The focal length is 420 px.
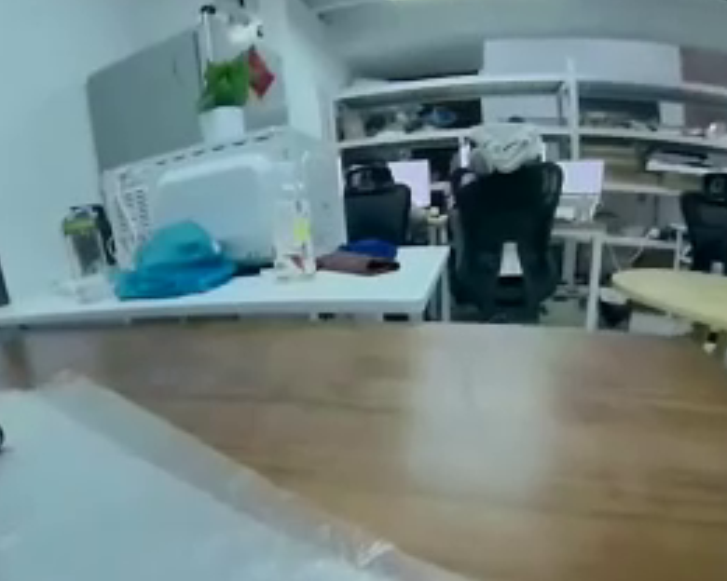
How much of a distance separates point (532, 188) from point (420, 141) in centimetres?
171.3

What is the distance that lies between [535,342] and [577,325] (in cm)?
256.0

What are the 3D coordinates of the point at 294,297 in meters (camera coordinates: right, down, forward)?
(-0.089, 0.008, 0.551)

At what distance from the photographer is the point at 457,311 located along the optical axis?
2.735 metres

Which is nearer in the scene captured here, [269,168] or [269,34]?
[269,168]

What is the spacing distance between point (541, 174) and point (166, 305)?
172.4 centimetres

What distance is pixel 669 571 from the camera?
12.8cm

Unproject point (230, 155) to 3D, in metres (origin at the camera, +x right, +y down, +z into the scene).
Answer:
(-0.231, -0.252, 0.749)

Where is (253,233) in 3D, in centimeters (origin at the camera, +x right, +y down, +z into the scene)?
(-19.5, -10.7, 75.2)

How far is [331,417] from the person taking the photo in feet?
0.884

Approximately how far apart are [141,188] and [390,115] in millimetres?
3310

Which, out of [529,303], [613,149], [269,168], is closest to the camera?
[269,168]

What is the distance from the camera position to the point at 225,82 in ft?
2.739

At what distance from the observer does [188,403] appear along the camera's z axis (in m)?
0.298

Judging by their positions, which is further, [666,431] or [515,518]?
[666,431]

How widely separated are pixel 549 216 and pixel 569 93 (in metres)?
1.668

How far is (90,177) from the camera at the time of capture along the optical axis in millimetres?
1318

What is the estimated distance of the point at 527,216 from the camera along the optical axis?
1911mm

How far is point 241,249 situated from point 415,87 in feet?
10.019

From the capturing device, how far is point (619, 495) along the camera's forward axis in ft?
0.578

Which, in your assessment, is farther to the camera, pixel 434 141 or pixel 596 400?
pixel 434 141

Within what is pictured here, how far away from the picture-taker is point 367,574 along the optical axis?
13.7 centimetres

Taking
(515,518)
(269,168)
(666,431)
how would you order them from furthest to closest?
(269,168) → (666,431) → (515,518)
